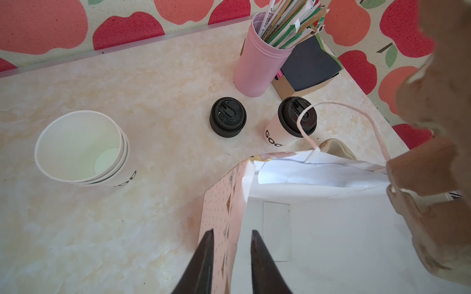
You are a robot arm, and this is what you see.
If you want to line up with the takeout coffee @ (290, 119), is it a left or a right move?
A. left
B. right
B. right
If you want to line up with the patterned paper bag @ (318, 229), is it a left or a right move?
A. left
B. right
B. right
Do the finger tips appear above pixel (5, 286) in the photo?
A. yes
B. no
A. yes
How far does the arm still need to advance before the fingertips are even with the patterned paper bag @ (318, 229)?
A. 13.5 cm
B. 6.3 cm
A. 13.5 cm
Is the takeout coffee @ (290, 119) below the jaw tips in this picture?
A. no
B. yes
A. no
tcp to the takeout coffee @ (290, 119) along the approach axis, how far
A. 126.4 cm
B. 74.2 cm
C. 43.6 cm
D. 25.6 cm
D. 25.6 cm
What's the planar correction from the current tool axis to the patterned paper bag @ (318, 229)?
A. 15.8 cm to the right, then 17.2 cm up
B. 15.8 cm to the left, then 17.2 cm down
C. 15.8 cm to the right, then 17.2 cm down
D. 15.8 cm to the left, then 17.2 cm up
C. 15.8 cm to the right, then 17.2 cm down
